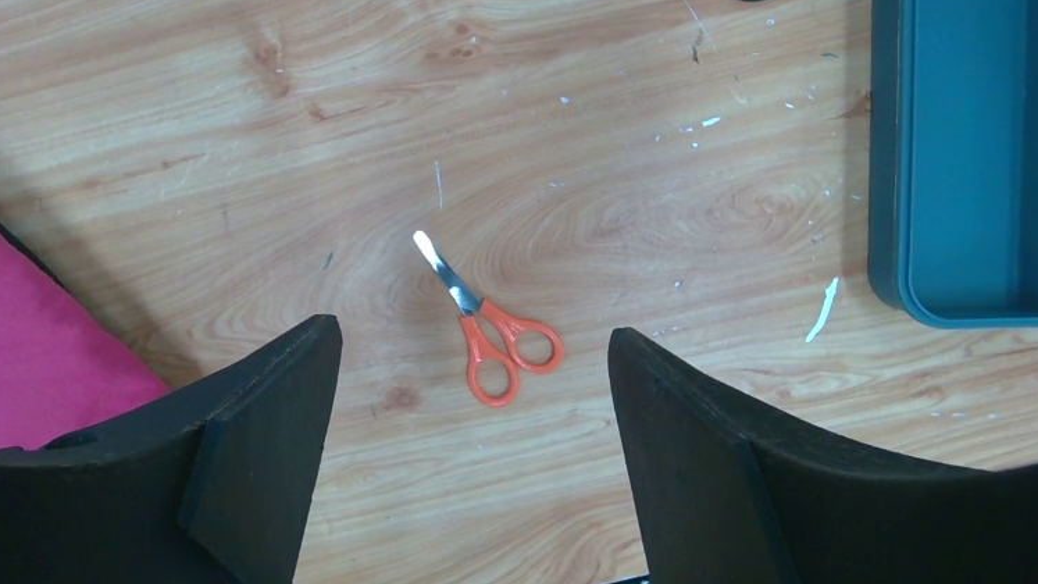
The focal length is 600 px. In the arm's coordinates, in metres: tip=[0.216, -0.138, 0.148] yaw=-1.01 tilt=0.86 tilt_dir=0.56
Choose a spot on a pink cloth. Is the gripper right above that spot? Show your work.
Pink cloth: pixel (3, 370)
Where the gripper would land: (473, 294)
Offset right in the picture ≈ -0.190 m
Offset up in the picture ≈ -0.032 m
Picture right, in the arm's axes = (cos(yaw), sin(yaw)) = (cos(-1.01), sin(-1.01)) = (0.532, -0.847)
Picture up, in the arm's axes = (-sin(yaw), cos(yaw)) = (0.847, 0.532)
Move = offset right × picture right + offset up × picture up = -0.190 × (0.532, -0.847) + (-0.032) × (0.847, 0.532) = (-0.128, 0.144) m
New position = tip + move = (0.216, -0.138) + (-0.128, 0.144) = (0.088, 0.006) m
Distance to move = √((-0.128)² + 0.144²) = 0.193 m
Lined up (within 0.02 m)? 0.193 ≥ 0.02, so no
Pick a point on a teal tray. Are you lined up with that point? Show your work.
Teal tray: pixel (960, 128)
Where the gripper would land: (473, 294)
Offset right in the picture ≈ 0.230 m
Offset up in the picture ≈ 0.085 m
Picture right, in the arm's axes = (cos(yaw), sin(yaw)) = (cos(-1.01), sin(-1.01)) = (0.532, -0.847)
Picture up, in the arm's axes = (-sin(yaw), cos(yaw)) = (0.847, 0.532)
Move = offset right × picture right + offset up × picture up = 0.230 × (0.532, -0.847) + 0.085 × (0.847, 0.532) = (0.194, -0.150) m
New position = tip + move = (0.216, -0.138) + (0.194, -0.150) = (0.410, -0.288) m
Distance to move = √(0.194² + (-0.150)²) = 0.245 m
Lined up (within 0.02 m)? 0.245 ≥ 0.02, so no
